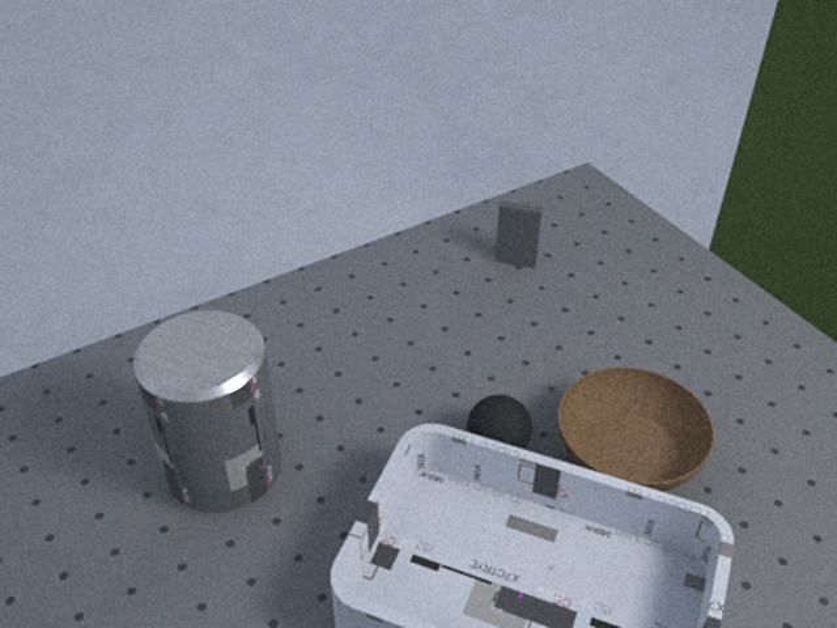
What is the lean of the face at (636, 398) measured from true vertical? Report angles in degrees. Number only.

39

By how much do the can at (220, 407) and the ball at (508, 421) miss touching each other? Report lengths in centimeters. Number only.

12.1

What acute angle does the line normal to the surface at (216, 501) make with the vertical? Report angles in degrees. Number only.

90

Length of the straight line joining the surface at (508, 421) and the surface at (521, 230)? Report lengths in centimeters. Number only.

20.5

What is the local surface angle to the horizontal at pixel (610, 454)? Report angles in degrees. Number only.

0

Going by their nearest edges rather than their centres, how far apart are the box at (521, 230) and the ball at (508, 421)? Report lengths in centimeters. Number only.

17.2

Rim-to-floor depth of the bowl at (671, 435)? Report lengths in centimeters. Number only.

2.8

